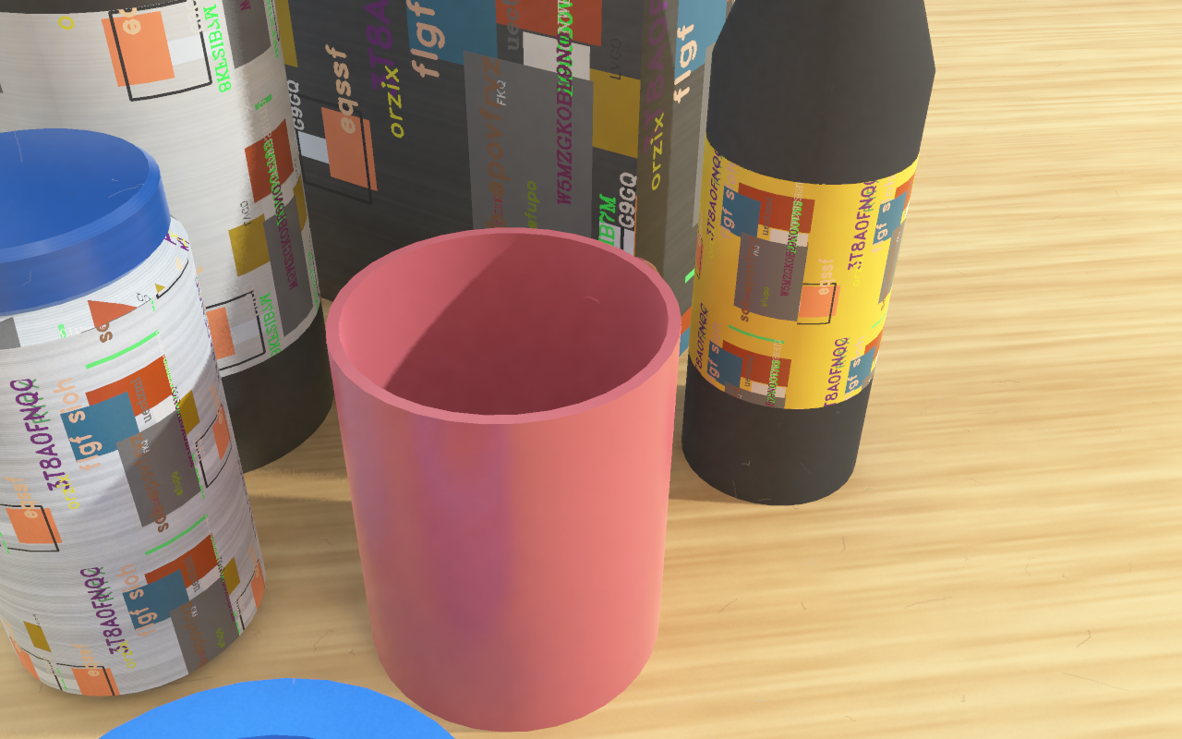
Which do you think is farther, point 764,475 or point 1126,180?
point 1126,180

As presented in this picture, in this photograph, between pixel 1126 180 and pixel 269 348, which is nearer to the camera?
pixel 269 348

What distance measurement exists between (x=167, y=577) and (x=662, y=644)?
0.438 ft

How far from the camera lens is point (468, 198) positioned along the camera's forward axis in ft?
1.25

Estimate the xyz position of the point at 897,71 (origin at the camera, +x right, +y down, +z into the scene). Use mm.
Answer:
(77, -75, 277)

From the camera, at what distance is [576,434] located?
233 mm

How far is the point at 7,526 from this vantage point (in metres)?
0.25

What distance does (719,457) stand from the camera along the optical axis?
1.166ft

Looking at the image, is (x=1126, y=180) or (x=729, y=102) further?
(x=1126, y=180)

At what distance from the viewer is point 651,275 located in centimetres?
27.4

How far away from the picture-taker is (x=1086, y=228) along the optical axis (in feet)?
1.68

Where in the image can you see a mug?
[509,505]

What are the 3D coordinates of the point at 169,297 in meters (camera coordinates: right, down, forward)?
(-0.094, -0.016, 0.245)

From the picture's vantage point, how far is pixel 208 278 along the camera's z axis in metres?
0.32

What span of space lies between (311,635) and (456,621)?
0.07 metres

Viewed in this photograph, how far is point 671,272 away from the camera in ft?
1.28

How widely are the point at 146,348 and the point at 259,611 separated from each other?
10.7 cm

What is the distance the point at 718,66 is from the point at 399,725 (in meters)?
0.18
